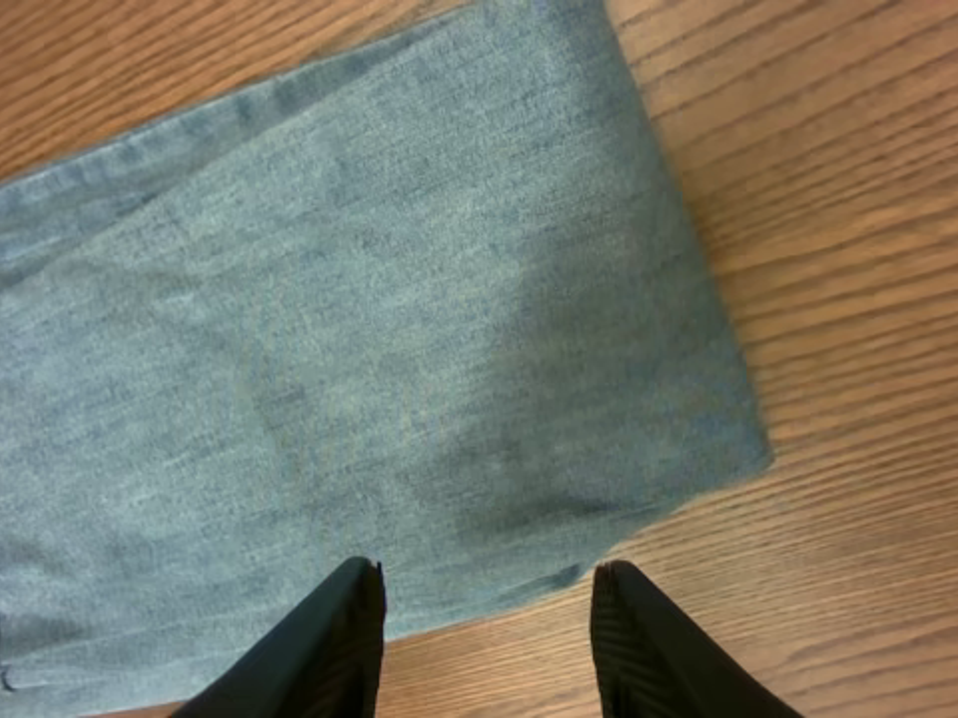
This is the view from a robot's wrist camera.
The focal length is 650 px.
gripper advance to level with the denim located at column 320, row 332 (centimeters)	16.2
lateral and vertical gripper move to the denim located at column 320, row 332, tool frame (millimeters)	left: 66, then down: 25
